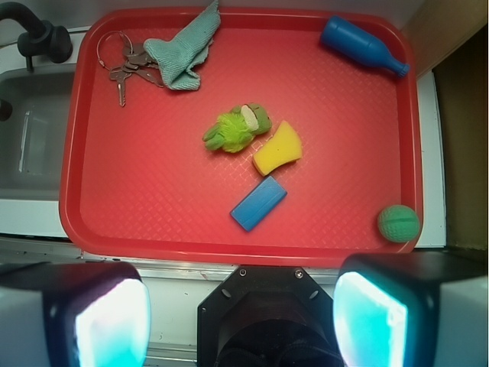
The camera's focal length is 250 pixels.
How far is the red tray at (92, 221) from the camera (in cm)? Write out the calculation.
Real size ≈ 41.7 cm
Edge pixels: (67, 129), (419, 143)
Size in the image = sqrt((419 - 67)^2 + (143 - 129)^2) = 352 px
Depth = focal length * real size / size in the image = 250 * 41.7 / 352 = 29.6 cm
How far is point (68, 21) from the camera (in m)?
0.320
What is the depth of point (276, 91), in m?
0.306
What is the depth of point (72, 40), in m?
0.324
